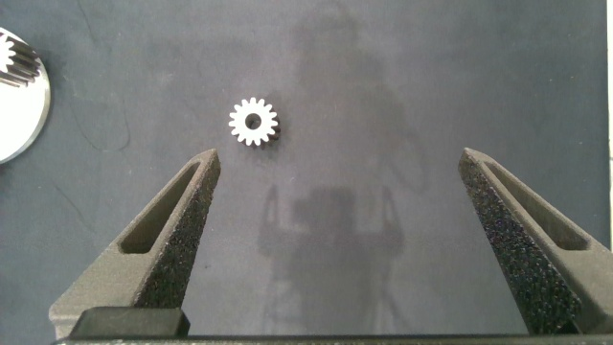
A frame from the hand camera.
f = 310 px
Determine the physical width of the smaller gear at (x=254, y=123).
Approx. 4.1 centimetres.

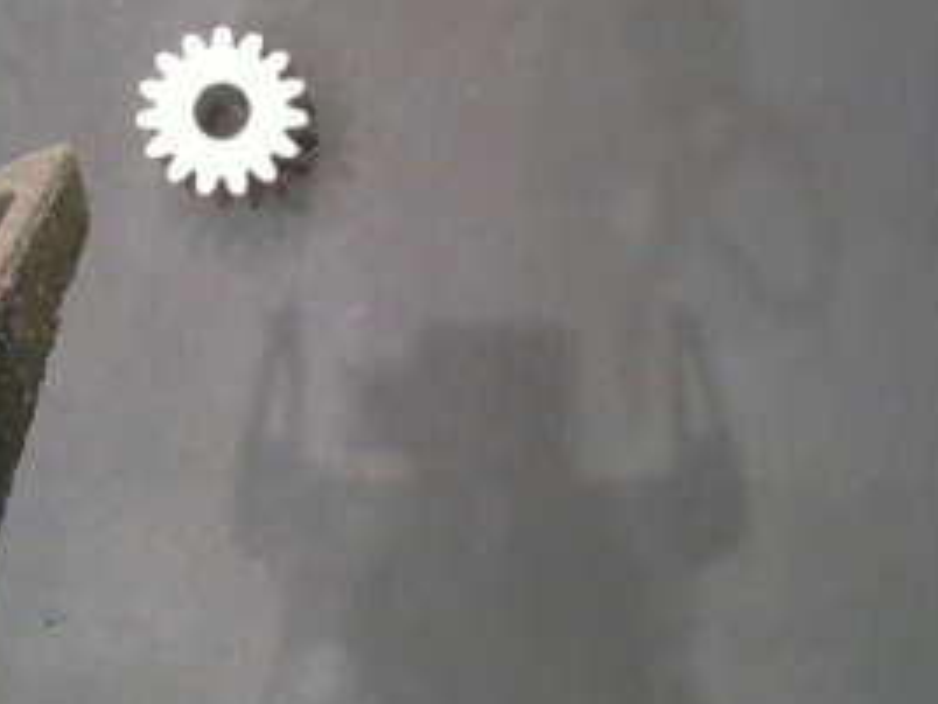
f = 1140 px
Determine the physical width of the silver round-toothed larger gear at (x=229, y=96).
Approx. 3.9 centimetres.

